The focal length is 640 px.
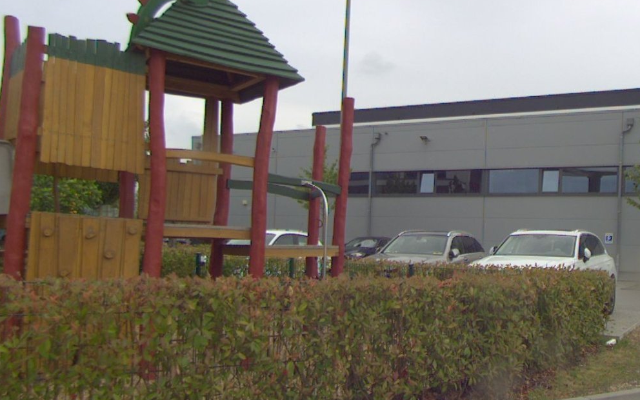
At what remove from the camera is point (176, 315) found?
424cm

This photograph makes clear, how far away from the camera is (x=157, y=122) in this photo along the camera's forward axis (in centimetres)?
699

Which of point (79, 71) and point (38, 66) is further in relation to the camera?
point (38, 66)

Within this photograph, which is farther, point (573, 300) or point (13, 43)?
point (573, 300)

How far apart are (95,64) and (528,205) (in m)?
23.0

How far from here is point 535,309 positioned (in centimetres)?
629

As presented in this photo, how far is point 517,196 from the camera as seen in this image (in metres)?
27.1

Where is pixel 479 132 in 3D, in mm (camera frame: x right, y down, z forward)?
(7295, -2967, 28454)

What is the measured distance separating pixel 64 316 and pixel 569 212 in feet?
81.1

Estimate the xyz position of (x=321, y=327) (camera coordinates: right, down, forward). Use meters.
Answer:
(0.02, 0.89, 4.61)

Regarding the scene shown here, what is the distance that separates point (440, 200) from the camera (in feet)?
96.0

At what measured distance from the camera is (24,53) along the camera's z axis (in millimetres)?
6615

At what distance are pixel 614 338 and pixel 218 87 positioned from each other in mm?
6467

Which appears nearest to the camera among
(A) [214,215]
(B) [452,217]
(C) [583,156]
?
(A) [214,215]

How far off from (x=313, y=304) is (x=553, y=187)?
78.3 ft

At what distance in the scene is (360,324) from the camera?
478cm

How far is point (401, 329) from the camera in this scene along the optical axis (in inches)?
197

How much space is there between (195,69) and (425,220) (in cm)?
2209

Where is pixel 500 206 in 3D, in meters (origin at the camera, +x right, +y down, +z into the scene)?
(8.09, 0.26, 27.54)

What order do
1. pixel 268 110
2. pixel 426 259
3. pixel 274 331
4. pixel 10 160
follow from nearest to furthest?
pixel 274 331, pixel 10 160, pixel 268 110, pixel 426 259

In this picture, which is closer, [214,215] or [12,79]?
[12,79]

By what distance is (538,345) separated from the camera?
20.5ft

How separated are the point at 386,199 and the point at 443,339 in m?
26.0
